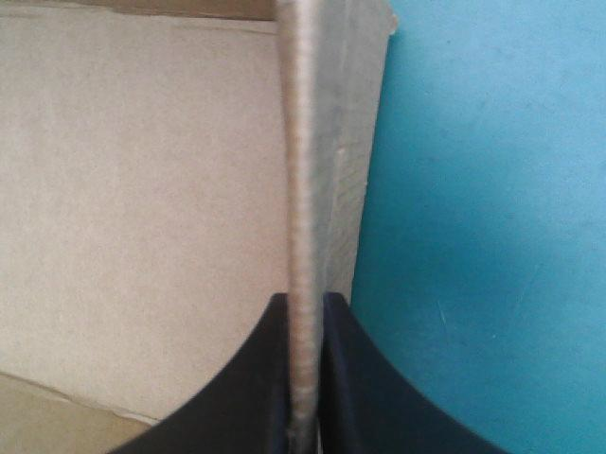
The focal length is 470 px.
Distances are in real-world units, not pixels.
est. distance pixel (397, 307) to pixel (194, 281) ... 8.4 cm
depth reading for pixel (50, 376) ... 23.3 cm
sensor-to-pixel (150, 357) distance ... 21.2 cm
distance between pixel (50, 376) and pixel (253, 212) ... 14.2 cm
pixel (194, 281) depth (from camera) ... 19.8 cm
estimated depth of pixel (557, 388) ... 16.0 cm
pixel (253, 212) distance from viewpoint ... 18.4 cm
pixel (91, 147) z distance from camera ... 20.1 cm
